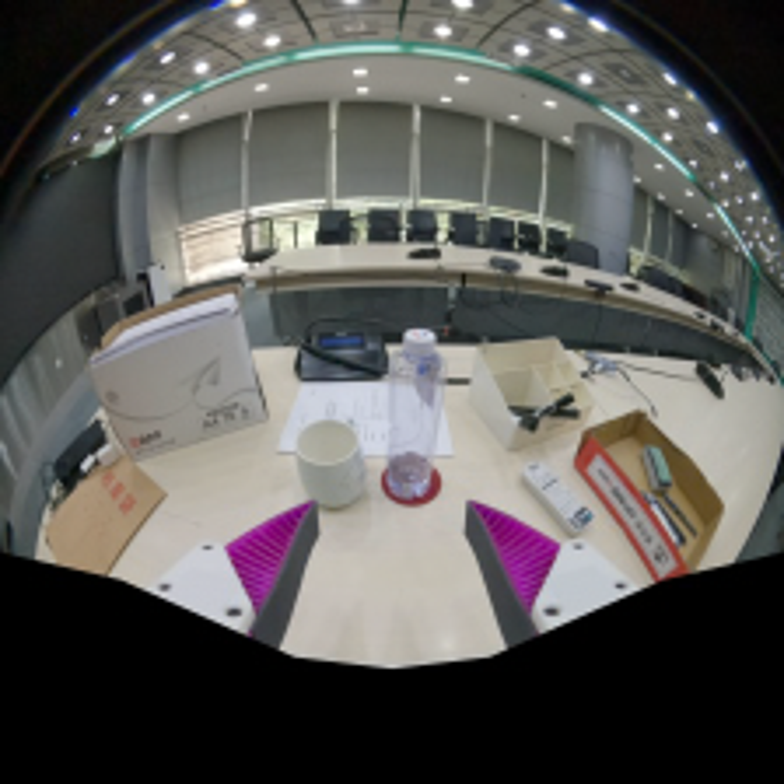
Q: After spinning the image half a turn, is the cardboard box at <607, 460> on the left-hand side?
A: yes
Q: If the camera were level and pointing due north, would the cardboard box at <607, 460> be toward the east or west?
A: east
